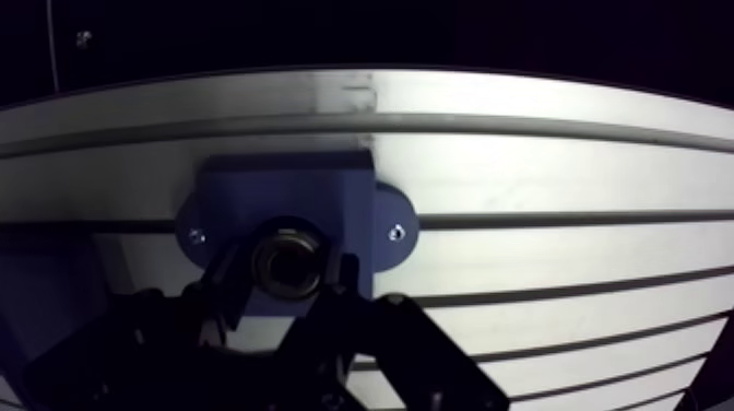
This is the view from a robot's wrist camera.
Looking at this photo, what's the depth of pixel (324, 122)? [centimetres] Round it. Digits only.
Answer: 18
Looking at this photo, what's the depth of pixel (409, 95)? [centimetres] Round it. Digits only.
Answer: 18
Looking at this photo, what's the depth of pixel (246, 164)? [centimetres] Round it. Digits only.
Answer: 17
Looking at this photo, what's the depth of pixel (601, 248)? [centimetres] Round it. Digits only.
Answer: 22
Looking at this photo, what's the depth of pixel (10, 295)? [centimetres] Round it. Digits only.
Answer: 21
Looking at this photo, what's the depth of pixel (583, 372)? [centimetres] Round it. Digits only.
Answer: 27
